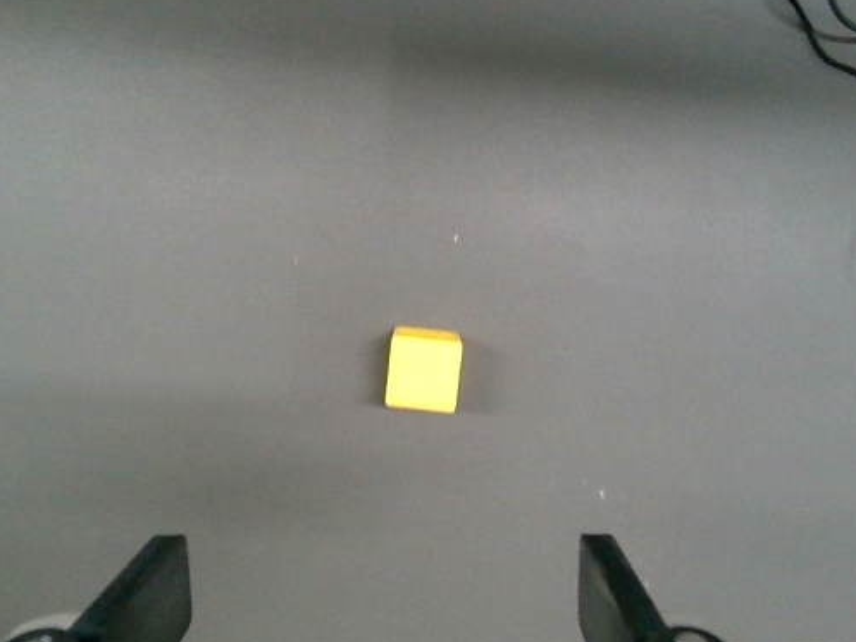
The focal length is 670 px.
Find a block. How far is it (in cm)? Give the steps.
Location: (424, 370)
Endpoints: (384, 365), (464, 374)
Apparent size = sqrt((464 - 384)**2 + (374 - 365)**2) = 81 px
Physical size ~ 5.7 cm
Distance from the camera = focal length * physical size / apparent size = 670 * 5.7 / 81 = 47.1 cm
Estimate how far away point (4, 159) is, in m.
0.505
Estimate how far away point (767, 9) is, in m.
0.491
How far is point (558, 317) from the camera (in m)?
0.517
